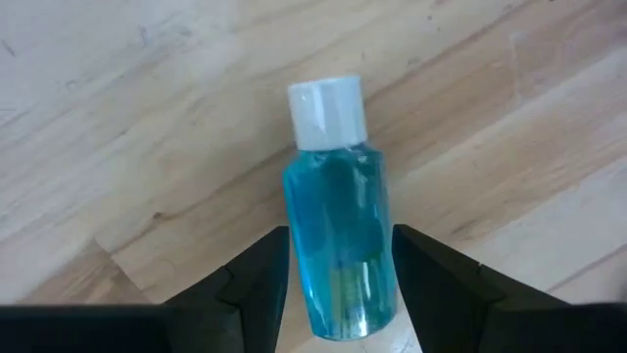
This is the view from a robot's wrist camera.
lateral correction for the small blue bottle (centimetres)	0.3 to the left
